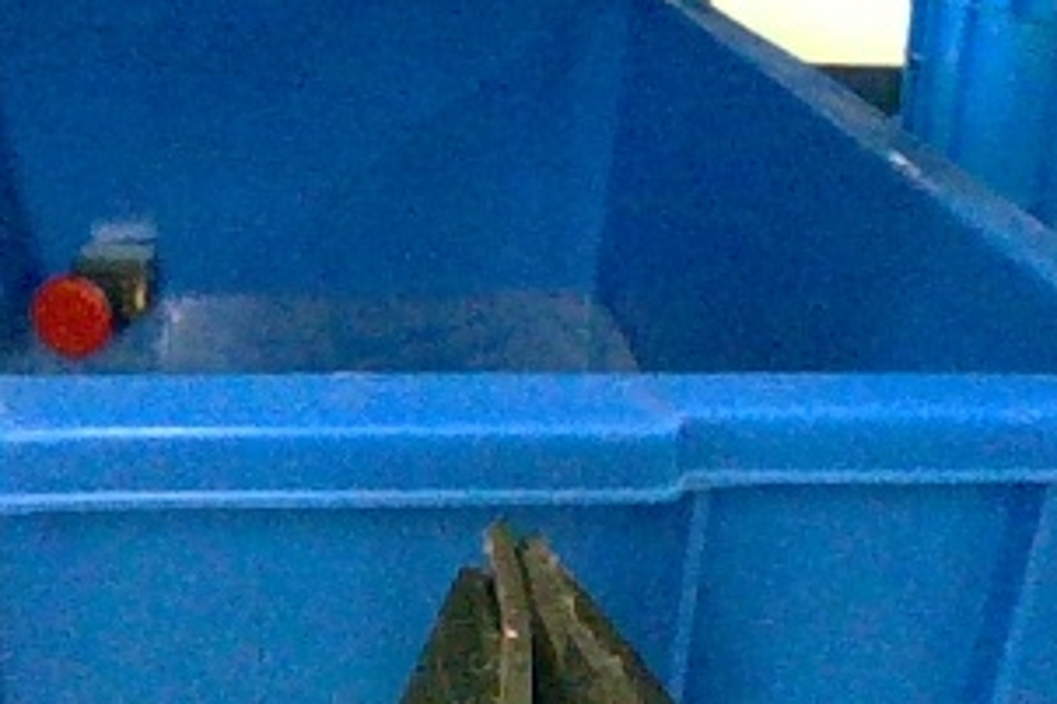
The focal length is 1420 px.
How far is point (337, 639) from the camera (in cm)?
27.1
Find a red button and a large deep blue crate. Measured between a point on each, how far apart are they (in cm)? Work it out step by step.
Red button: at (78, 313), depth ~ 65.9 cm
Large deep blue crate: at (288, 432), depth ~ 23.9 cm
Difference across the image ~ 12.7 cm
Depth difference = 65.9 - 23.9 = 42.0 cm
Distance = sqrt(difference across the image**2 + depth difference**2) = sqrt(12.7**2 + 42.0**2) = 43.9 cm
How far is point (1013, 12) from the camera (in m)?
0.922
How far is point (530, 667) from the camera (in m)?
0.083
